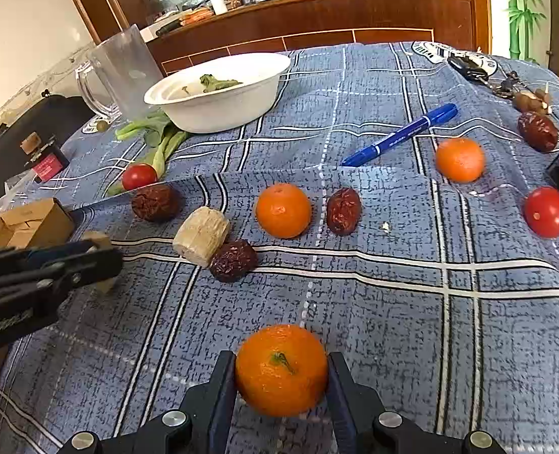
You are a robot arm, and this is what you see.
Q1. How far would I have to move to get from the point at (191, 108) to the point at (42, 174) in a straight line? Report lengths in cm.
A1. 34 cm

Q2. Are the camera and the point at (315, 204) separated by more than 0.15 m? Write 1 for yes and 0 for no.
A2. 1

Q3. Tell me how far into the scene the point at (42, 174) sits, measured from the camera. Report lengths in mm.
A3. 402 mm

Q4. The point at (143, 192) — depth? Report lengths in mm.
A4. 217 mm

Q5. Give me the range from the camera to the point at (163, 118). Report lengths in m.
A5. 0.34 m

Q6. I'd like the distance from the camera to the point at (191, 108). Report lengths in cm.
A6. 26 cm

